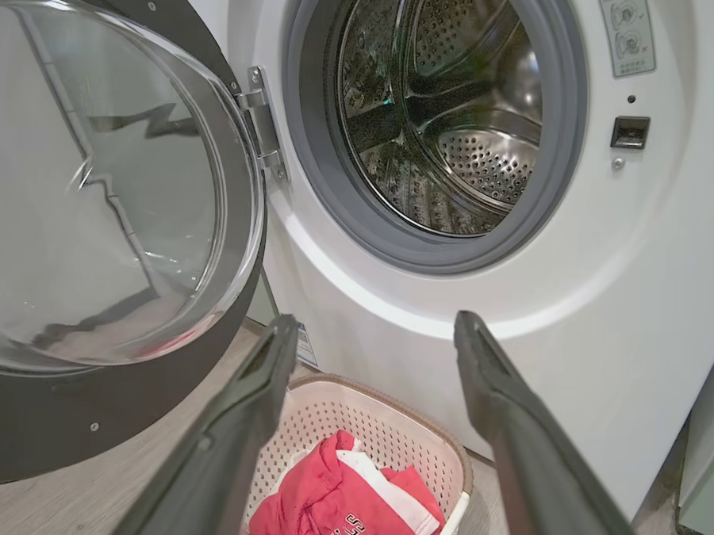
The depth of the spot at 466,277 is 0.435m.
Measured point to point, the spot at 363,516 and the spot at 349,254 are 0.321m apart.
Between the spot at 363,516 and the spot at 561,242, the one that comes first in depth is the spot at 561,242.
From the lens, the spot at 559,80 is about 0.278m away.
